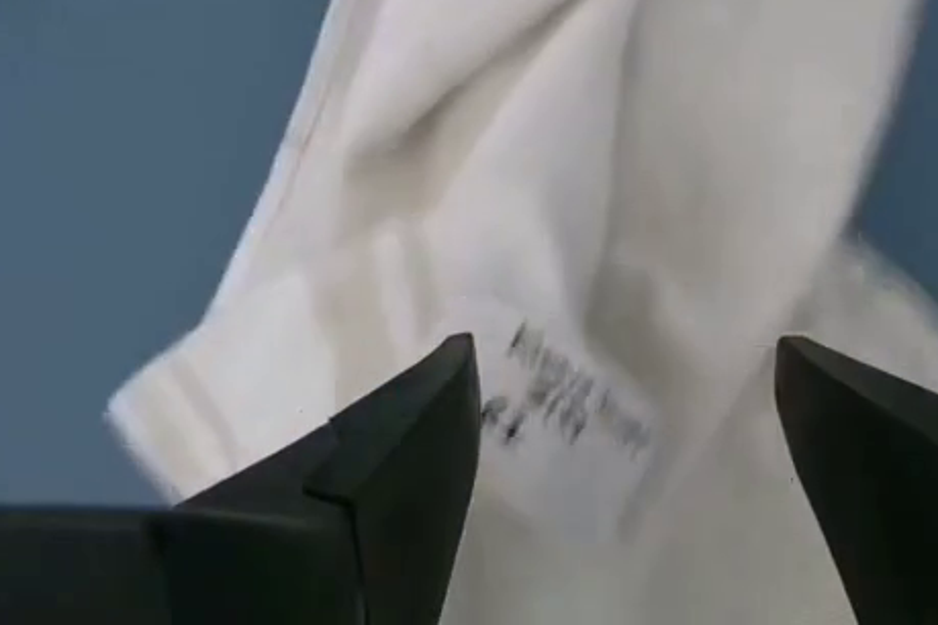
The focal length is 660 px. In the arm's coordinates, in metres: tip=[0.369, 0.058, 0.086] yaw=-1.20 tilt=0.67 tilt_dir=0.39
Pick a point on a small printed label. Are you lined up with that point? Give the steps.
Small printed label: pixel (575, 409)
Where the gripper would land if lowered vertically: (621, 401)
Gap right in the picture ≈ -0.009 m
Gap up in the picture ≈ -0.002 m
Picture right, in the arm's axes = (cos(yaw), sin(yaw)) = (cos(-1.20), sin(-1.20)) = (0.362, -0.932)
Picture up, in the arm's axes = (-sin(yaw), cos(yaw)) = (0.932, 0.362)
Move = gap right × picture right + gap up × picture up = -0.009 × (0.362, -0.932) + (-0.002) × (0.932, 0.362) = (-0.005, 0.008) m
New position = tip + move = (0.369, 0.058) + (-0.005, 0.008) = (0.364, 0.066) m
Distance to move = √((-0.005)² + 0.008²) = 0.009 m
Lined up (within 0.02 m)? 0.009 < 0.02, so yes
